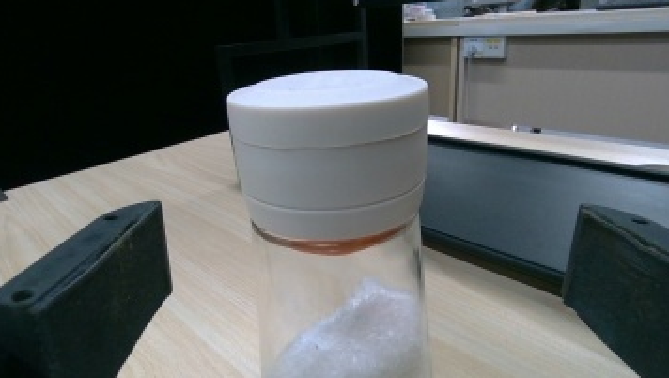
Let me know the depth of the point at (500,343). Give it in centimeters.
22.2 centimetres.

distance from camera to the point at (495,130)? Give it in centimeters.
58.8 centimetres.

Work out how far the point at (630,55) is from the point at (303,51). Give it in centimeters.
138.4 centimetres.

